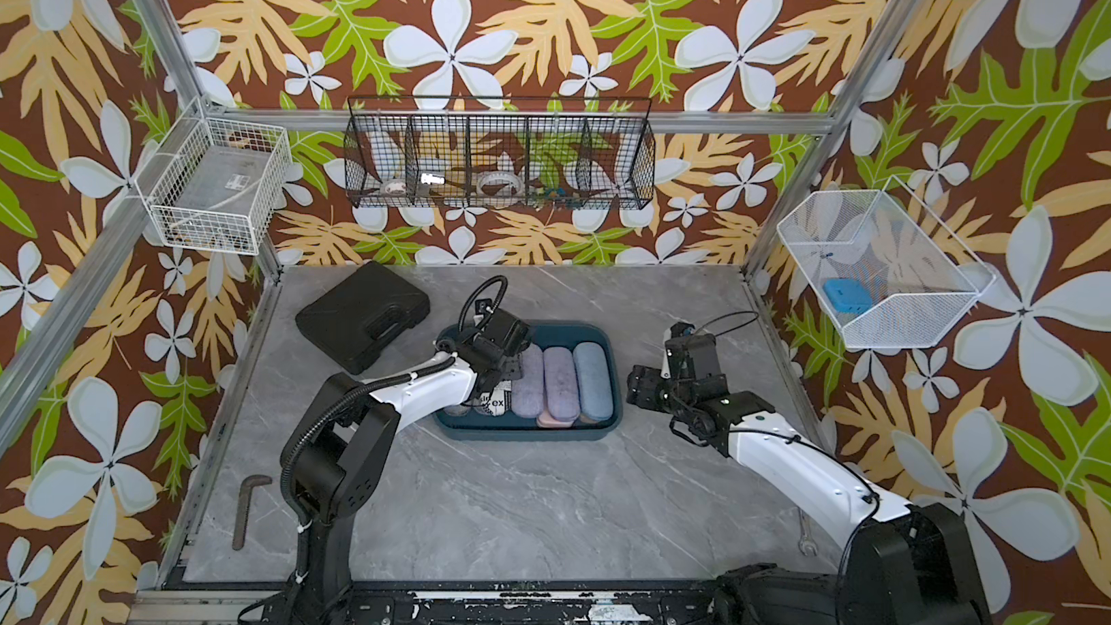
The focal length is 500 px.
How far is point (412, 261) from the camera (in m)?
1.261
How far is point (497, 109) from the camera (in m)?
0.950
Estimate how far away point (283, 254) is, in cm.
123.3
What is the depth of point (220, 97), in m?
0.924
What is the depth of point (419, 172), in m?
1.008
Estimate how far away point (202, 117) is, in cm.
90.4
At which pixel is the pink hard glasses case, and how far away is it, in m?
(546, 420), 0.935 m
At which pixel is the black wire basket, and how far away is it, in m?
(412, 151), 0.978 m
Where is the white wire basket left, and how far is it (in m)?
(214, 184), 0.864 m
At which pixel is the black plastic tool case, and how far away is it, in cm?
(362, 312), 107.0 cm
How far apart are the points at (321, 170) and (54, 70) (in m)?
0.466
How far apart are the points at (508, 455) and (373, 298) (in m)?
0.442
